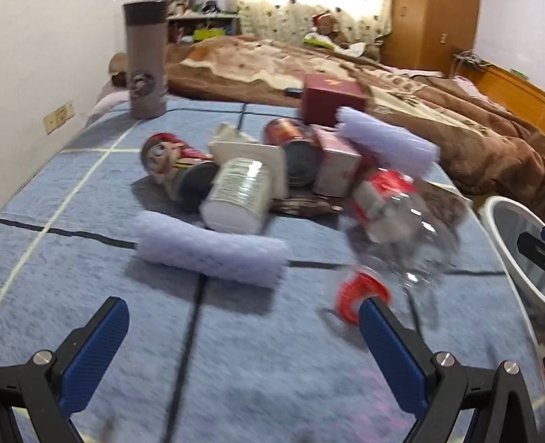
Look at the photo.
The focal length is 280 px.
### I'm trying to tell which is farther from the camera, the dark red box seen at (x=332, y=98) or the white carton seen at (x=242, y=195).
the dark red box

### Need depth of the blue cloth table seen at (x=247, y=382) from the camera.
5.6 in

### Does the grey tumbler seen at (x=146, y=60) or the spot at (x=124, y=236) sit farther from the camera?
the grey tumbler seen at (x=146, y=60)

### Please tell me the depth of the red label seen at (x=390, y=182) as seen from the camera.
8.7 in

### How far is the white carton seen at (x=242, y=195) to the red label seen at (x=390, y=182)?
4.9 in

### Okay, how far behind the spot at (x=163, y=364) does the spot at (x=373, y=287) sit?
1.2 in

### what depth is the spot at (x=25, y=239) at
7.3 in

